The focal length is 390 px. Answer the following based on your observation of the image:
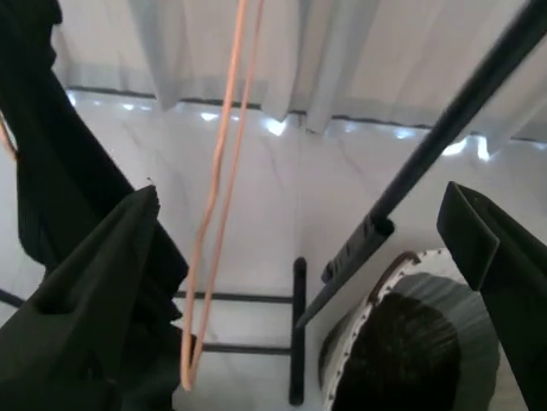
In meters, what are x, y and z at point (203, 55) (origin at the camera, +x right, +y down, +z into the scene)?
(-0.230, -0.496, 1.275)

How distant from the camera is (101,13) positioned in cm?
113.8

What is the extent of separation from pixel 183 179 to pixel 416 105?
84.9 cm

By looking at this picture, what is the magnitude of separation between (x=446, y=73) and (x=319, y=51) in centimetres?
41.4

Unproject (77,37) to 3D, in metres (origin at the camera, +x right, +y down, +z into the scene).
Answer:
(-0.626, -0.537, 1.223)

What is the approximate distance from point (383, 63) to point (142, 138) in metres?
0.836

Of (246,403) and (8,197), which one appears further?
(8,197)

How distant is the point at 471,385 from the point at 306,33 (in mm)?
1002

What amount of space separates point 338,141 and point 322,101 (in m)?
0.184

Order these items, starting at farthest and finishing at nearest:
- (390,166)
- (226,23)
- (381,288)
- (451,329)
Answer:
(390,166), (226,23), (451,329), (381,288)

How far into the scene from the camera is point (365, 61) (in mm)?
1195

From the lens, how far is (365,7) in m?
0.993

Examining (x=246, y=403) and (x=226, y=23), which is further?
(x=226, y=23)

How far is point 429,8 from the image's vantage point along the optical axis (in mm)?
1011

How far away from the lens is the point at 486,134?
1.430 m

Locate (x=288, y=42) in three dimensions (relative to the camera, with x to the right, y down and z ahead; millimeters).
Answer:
(45, -494, 1171)

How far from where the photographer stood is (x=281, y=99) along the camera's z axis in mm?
1316

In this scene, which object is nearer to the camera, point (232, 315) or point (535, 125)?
point (232, 315)

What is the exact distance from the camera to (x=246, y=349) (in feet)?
3.525

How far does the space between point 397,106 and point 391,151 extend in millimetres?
160

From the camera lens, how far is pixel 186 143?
1.348 metres

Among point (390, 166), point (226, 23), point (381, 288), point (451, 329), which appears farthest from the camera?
point (390, 166)

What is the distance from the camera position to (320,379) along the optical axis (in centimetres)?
100.2
